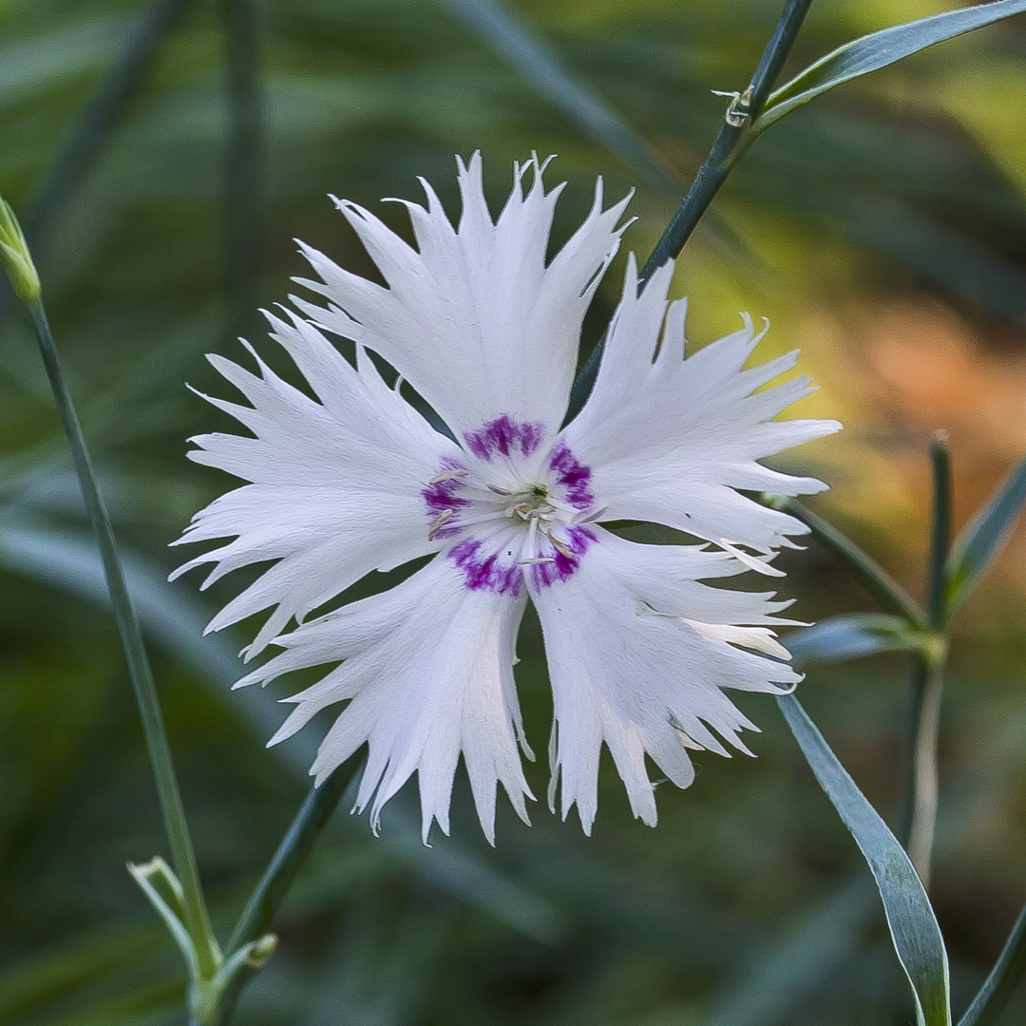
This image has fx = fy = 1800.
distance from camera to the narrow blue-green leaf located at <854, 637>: 3.9 inches.
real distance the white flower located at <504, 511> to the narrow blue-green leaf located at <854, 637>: 0.9 inches.
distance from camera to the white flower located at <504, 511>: 3.6 inches.
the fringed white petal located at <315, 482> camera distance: 3.4 inches.
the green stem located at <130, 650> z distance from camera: 3.4 inches.
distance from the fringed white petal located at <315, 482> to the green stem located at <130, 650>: 0.5 inches.
